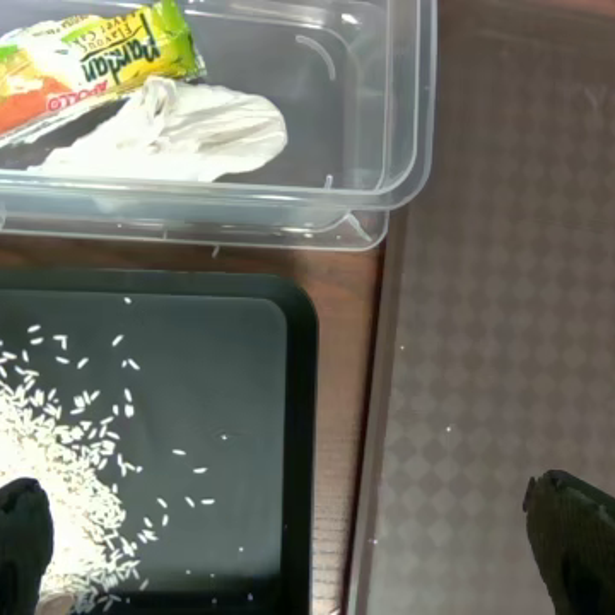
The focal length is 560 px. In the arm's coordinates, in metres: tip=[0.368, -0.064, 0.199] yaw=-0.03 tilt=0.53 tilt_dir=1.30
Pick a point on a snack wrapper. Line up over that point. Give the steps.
Snack wrapper: at (12, 86)
Going straight down, the gripper lands at: (229, 393)
Gap right in the image: about -0.110 m
Gap up in the image: about 0.152 m
Image right, in the arm's axes = (cos(yaw), sin(yaw)) = (cos(-0.03), sin(-0.03)) = (1.000, -0.030)
Image up, in the arm's axes = (-sin(yaw), cos(yaw)) = (0.030, 1.000)
Move = gap right * image right + gap up * image up = -0.110 * (1.000, -0.030) + 0.152 * (0.030, 1.000) = (-0.105, 0.155) m
Target = tip + move = (0.368, -0.064) + (-0.105, 0.155) = (0.263, 0.091) m
Distance to move = sqrt((-0.105)^2 + 0.155^2) = 0.187 m
Already lined up (within 0.02 m)? 0.187 >= 0.02, so no
